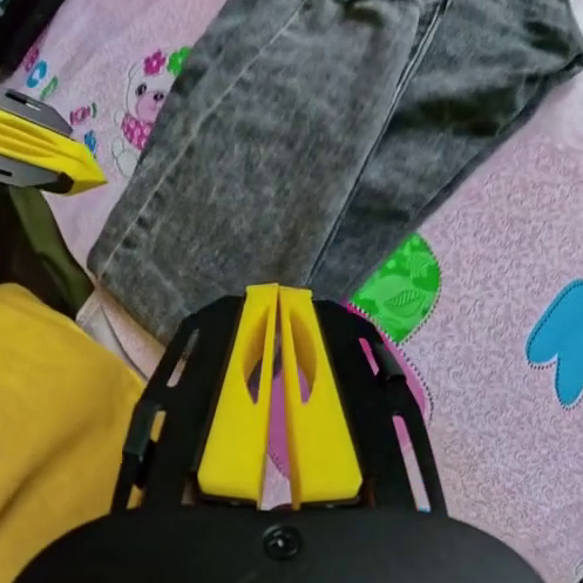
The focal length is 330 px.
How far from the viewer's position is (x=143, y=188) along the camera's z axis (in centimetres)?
26.1

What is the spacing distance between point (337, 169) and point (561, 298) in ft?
0.632

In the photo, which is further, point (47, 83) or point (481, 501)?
point (47, 83)

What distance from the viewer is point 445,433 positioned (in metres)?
0.222

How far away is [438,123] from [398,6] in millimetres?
104

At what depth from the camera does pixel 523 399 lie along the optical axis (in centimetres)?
20.9

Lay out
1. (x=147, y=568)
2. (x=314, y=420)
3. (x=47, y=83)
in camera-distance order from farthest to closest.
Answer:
1. (x=47, y=83)
2. (x=314, y=420)
3. (x=147, y=568)

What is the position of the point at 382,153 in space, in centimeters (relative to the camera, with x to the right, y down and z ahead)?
(6.7, -9.9, 21.9)

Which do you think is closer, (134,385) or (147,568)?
(147,568)

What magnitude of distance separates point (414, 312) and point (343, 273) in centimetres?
5.9

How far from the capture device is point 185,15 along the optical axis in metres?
0.277

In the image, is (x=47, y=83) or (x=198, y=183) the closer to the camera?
(x=198, y=183)

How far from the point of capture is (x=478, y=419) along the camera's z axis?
21.7 cm

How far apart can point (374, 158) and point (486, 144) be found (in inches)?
3.32

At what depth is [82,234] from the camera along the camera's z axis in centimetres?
31.0

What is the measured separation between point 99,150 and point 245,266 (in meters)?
0.237

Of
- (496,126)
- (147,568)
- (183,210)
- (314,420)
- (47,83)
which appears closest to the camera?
(147,568)

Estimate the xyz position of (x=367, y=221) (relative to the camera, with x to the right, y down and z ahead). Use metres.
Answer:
(0.054, -0.050, 0.226)

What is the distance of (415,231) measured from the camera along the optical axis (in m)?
0.230

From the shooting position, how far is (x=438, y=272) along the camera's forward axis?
0.224 metres

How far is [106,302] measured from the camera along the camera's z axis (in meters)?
0.298

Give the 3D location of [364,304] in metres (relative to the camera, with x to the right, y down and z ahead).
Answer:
(0.054, 0.010, 0.239)

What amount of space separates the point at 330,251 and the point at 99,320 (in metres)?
0.245
